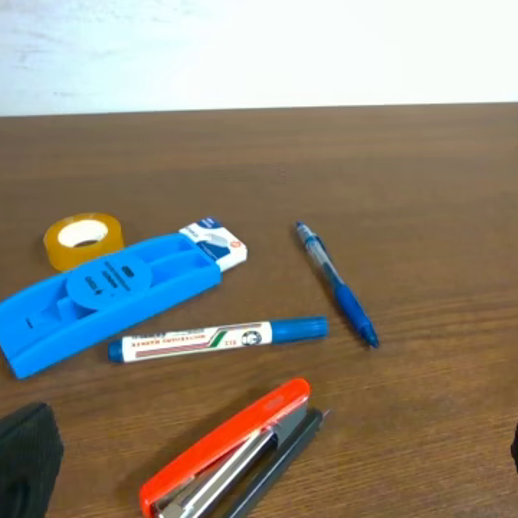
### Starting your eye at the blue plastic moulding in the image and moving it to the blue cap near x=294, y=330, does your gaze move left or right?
right

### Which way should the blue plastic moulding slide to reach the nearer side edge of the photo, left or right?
left

